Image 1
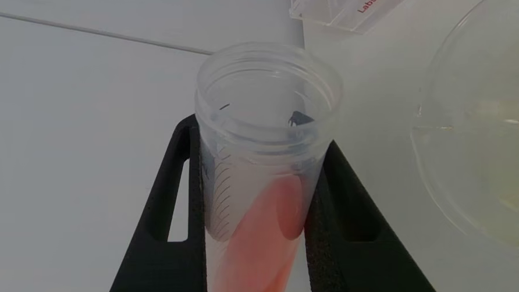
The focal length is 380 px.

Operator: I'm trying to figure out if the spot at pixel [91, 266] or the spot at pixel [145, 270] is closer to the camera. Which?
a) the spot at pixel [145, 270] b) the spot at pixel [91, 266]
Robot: a
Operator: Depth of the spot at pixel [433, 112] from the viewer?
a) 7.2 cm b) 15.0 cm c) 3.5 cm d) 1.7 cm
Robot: b
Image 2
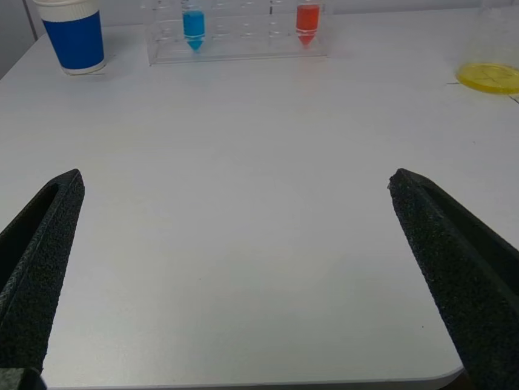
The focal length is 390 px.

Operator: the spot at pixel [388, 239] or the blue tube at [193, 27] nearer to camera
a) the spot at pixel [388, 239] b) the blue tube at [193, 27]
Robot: a
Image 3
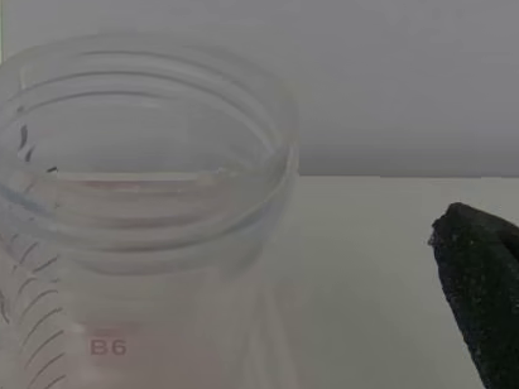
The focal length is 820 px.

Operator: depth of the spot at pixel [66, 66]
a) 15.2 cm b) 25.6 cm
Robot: b
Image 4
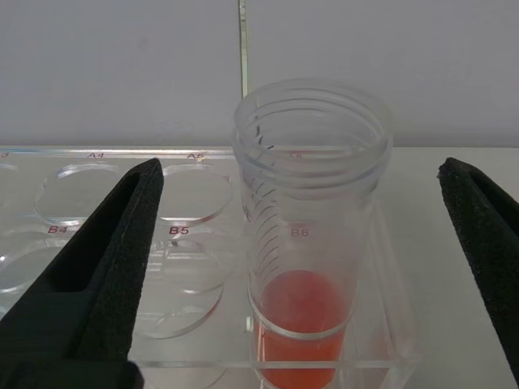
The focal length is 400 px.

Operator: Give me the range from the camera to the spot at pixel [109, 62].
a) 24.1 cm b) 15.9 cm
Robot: a
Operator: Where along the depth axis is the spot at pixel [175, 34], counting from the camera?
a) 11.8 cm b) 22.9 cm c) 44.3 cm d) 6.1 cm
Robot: b
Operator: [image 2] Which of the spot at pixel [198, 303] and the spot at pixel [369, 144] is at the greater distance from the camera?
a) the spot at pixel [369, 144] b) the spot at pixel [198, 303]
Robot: a
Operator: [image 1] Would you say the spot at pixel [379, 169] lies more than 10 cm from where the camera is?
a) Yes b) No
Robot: a
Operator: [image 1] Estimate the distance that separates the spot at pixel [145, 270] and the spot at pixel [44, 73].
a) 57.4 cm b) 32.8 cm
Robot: b
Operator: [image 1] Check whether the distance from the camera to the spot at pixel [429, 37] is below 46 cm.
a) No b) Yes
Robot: b
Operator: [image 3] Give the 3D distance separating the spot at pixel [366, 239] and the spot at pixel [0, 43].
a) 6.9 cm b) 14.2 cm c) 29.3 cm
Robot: b
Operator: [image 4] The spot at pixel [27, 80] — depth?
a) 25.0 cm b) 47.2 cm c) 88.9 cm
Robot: a
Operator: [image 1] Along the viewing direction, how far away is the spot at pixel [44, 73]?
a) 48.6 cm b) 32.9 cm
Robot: b
